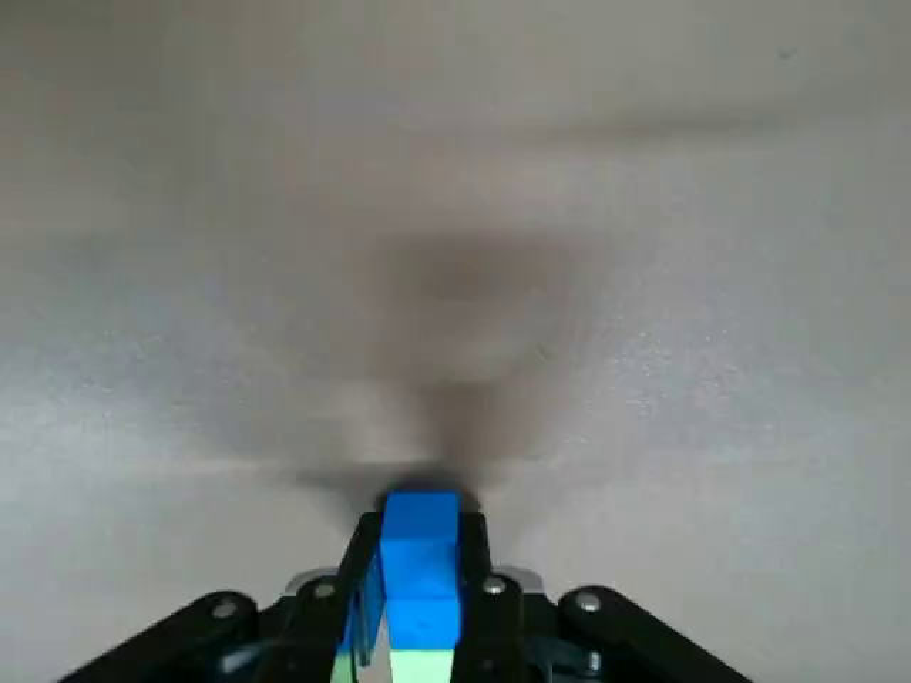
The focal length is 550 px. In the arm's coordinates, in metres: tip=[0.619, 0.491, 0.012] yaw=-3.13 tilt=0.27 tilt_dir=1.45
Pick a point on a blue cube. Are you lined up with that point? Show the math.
Blue cube: pixel (422, 549)
Where the gripper would land: (427, 536)
Offset right in the image: about 0.001 m
Offset up in the image: about 0.014 m (measured parallel to the ground, though from here the point appears below the landing spot)
Image right, in the arm's axes = (cos(yaw), sin(yaw)) = (cos(-3.13), sin(-3.13)) = (-1.000, -0.012)
Image up, in the arm's axes = (-sin(yaw), cos(yaw)) = (0.012, -1.000)
Move = offset right * image right + offset up * image up = 0.001 * (-1.000, -0.012) + 0.014 * (0.012, -1.000) = (-0.001, -0.014) m
New position = tip + move = (0.619, 0.491) + (-0.001, -0.014) = (0.618, 0.477) m
Distance to move = sqrt((-0.001)^2 + (-0.014)^2) = 0.014 m
Lined up (within 0.02 m)? 0.014 < 0.02, so yes
